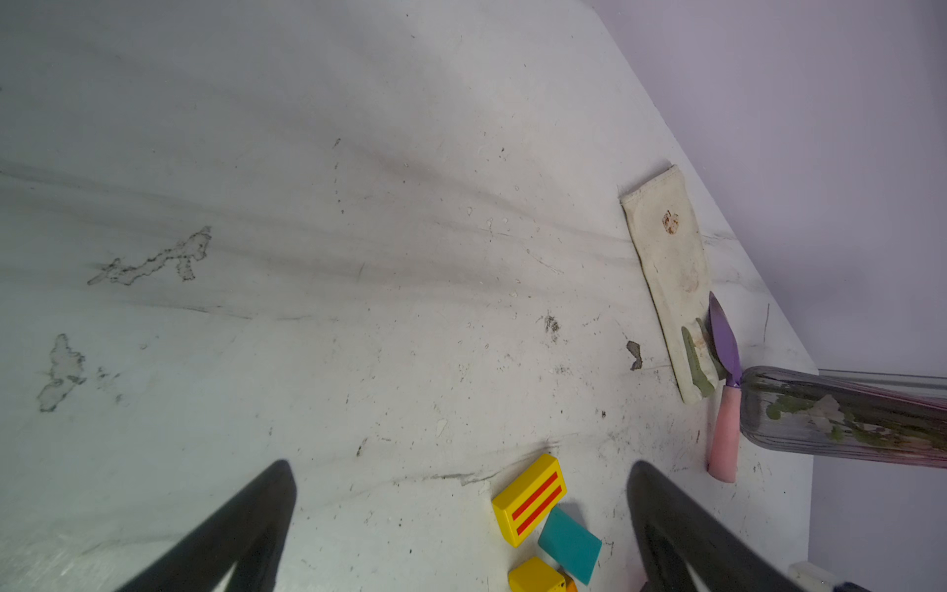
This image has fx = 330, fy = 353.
Check whether the width of the striped block seen at (534, 494) is under 2 in. (Y/N) -> Y.
distance from camera to the striped block seen at (534, 494)? Answer in inches. Roughly is fine. -> About 9 in.
What's the distance between the thick pink handle seen at (721, 467) and the striped block seen at (534, 494)? Answer in inches. Roughly is fine. -> About 11 in.
